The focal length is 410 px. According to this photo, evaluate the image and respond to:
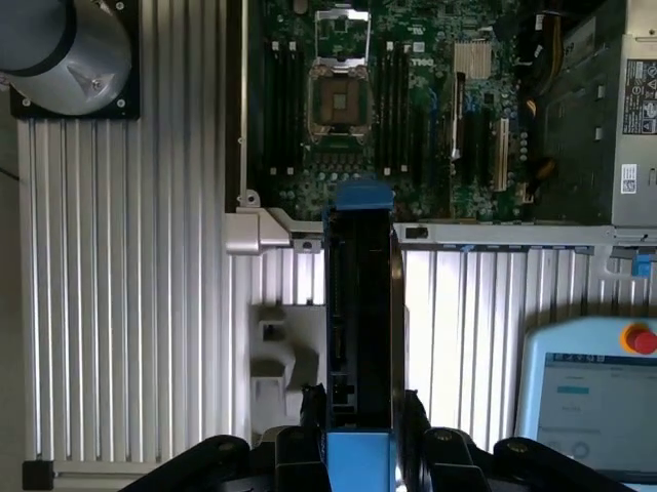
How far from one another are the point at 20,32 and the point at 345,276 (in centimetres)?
44.7

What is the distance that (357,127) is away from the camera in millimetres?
493

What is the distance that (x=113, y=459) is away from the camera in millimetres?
538

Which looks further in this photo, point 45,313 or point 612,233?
point 45,313

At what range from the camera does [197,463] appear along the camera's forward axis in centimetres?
8.8

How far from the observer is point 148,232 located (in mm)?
519

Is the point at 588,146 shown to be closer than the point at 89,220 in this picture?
Yes

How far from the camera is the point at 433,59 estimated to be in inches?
19.36

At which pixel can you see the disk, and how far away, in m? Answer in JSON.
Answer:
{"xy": [359, 297], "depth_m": 0.129}

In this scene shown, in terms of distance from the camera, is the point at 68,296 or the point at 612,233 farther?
the point at 68,296

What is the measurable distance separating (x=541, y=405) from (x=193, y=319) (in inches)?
17.86

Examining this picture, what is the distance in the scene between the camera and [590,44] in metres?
0.39

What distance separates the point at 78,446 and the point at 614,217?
2.235 ft

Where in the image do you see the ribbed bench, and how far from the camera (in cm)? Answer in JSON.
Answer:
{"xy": [124, 257], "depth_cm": 52.3}

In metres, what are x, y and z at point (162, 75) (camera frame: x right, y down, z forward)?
(-0.210, -0.224, 0.510)

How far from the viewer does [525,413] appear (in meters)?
0.50

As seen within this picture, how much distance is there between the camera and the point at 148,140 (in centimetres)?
51.4

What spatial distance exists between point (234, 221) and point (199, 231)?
0.19 metres

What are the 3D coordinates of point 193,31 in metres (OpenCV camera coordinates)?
(-0.170, -0.278, 0.506)
